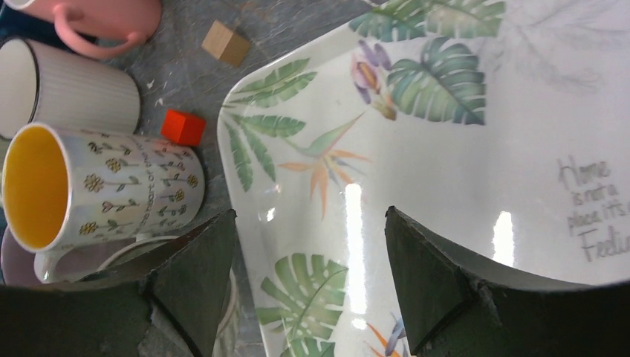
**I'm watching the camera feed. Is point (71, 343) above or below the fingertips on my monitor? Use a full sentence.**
Point (71, 343) appears below the fingertips in the picture.

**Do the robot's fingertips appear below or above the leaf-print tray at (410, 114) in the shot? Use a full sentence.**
In the shot, the robot's fingertips are below the leaf-print tray at (410, 114).

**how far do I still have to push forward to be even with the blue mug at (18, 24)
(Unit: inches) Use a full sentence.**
The remaining forward travel before the fingers are even with the blue mug at (18, 24) is 9.3 inches.

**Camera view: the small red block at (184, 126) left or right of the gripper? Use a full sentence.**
With respect to the fingers, the small red block at (184, 126) is located on the left.

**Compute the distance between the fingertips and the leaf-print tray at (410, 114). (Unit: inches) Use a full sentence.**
The leaf-print tray at (410, 114) sits 4.4 inches from the gripper's fingertips.

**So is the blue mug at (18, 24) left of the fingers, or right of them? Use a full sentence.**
Aligning the TCP with the blue mug at (18, 24) requires a shift to the left.

